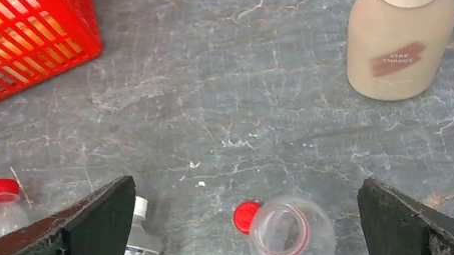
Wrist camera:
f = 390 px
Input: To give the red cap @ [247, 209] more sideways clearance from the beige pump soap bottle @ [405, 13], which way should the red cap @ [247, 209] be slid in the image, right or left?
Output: left
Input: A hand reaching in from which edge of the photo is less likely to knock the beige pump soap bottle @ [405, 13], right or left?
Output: left
